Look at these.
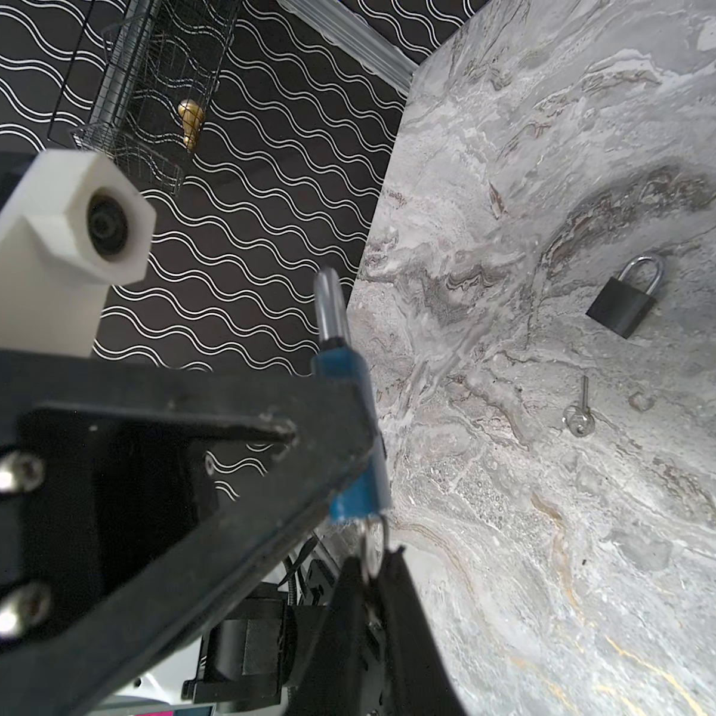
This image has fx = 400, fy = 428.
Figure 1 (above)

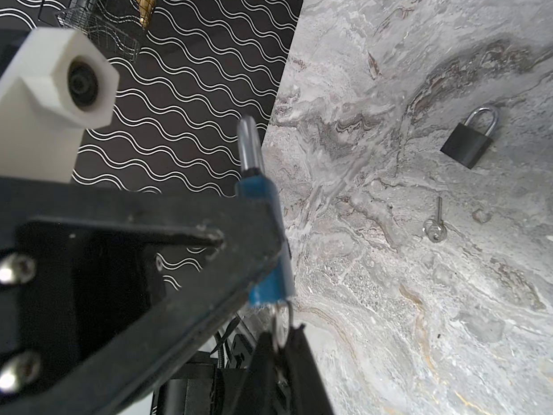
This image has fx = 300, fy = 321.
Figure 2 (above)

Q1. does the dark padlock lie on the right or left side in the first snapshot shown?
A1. right

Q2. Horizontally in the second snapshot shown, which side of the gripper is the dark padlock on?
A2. right

